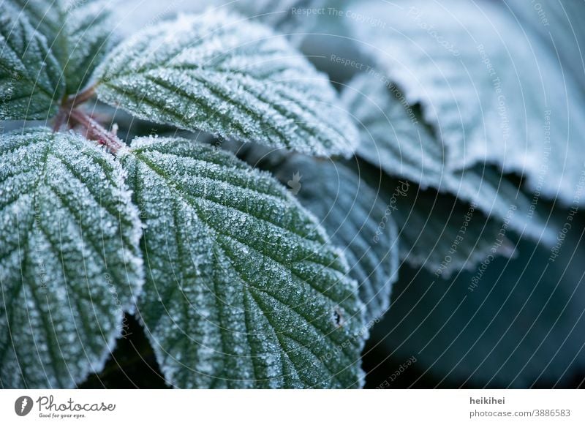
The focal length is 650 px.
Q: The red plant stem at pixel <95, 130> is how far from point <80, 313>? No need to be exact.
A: 4 cm.
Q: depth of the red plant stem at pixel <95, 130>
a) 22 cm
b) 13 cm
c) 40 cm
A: b)
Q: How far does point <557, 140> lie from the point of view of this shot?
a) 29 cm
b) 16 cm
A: b)
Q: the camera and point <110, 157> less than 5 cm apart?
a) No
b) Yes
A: a)
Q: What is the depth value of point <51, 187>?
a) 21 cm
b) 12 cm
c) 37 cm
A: b)
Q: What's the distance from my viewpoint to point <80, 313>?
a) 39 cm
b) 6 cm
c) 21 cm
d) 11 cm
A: d)
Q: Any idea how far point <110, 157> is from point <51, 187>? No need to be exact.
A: 1 cm.
